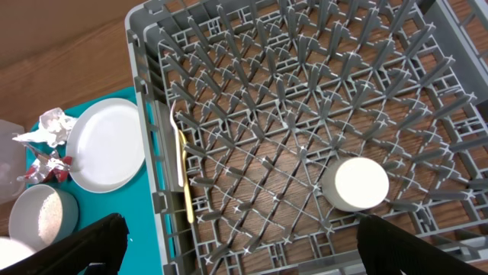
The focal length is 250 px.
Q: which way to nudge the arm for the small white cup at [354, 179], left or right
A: The answer is right.
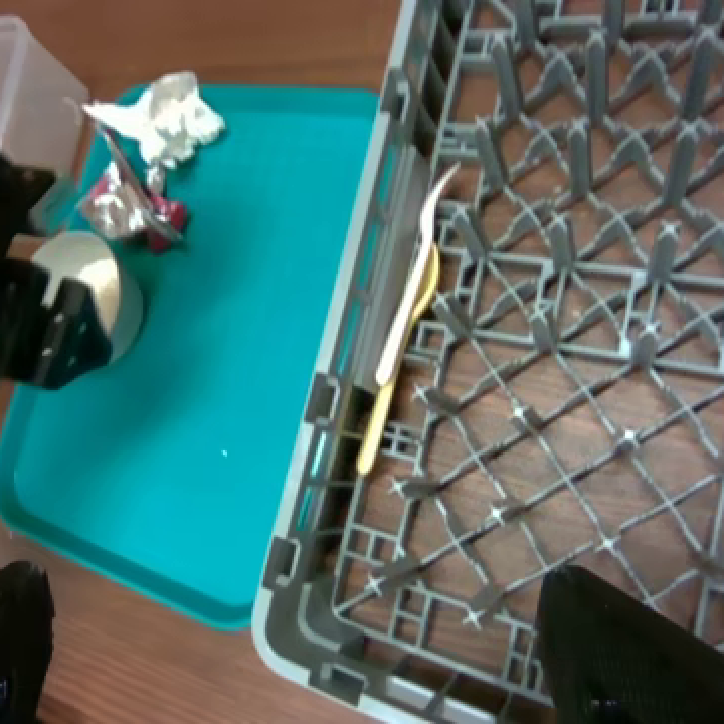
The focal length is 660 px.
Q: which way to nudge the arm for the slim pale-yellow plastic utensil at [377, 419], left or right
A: The answer is right.
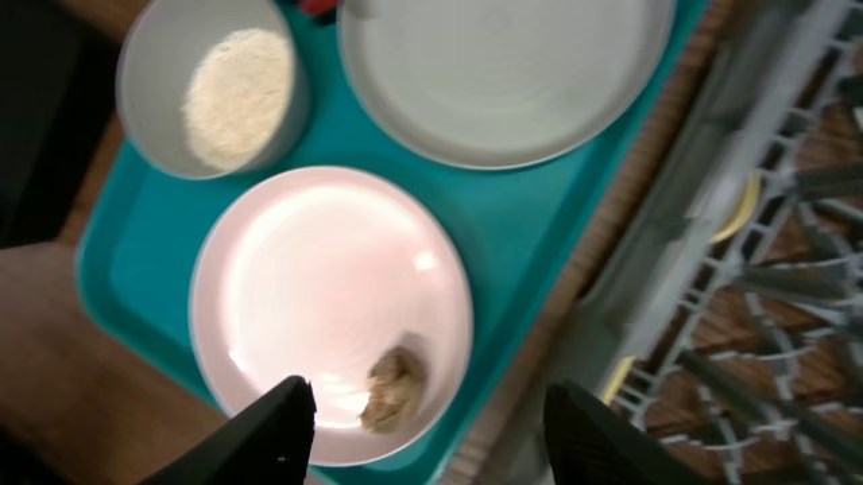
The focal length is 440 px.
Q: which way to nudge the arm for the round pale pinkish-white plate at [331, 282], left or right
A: The answer is left.
